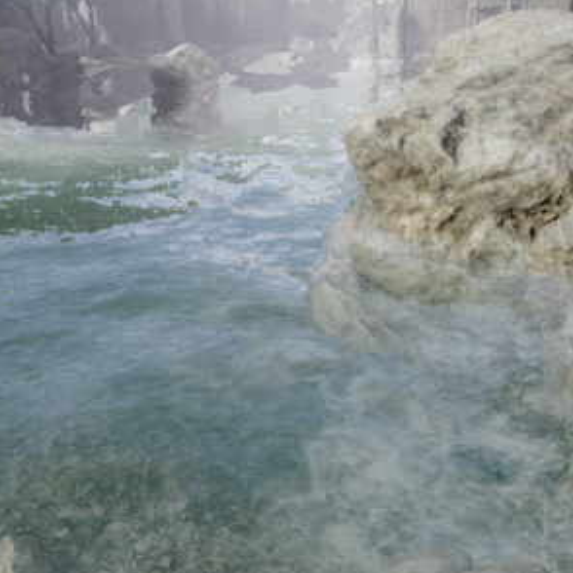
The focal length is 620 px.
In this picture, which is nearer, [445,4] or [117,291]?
[117,291]

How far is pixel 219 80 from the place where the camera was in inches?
1426

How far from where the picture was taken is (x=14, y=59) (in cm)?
3397

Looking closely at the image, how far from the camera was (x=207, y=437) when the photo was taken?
7.95 meters

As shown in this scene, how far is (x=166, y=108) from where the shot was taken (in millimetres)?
28495

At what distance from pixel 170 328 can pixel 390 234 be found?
405cm

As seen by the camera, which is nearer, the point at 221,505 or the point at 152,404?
the point at 221,505

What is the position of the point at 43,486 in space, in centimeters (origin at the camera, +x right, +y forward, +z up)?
(-265, 665, -215)

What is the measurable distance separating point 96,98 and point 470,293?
1289 inches

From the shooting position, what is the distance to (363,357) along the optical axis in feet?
31.2

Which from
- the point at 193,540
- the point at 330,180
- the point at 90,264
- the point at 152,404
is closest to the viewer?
the point at 193,540

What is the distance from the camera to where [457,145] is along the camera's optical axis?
9.84 meters

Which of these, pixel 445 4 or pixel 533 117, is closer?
pixel 533 117

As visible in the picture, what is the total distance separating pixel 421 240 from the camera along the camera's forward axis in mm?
10260

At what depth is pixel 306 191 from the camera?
18.6m

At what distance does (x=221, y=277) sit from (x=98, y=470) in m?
6.21

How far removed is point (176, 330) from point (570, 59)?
933 centimetres

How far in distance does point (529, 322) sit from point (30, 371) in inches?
291

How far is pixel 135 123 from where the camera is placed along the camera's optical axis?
2695 cm

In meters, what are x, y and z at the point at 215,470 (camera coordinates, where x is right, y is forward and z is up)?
(-0.85, 7.28, -2.12)

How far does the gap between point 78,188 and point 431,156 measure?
12853 millimetres

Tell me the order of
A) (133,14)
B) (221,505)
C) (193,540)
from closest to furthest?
(193,540) < (221,505) < (133,14)

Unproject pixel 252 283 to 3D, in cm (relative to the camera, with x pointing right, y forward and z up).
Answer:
(-71, 1221, 8)
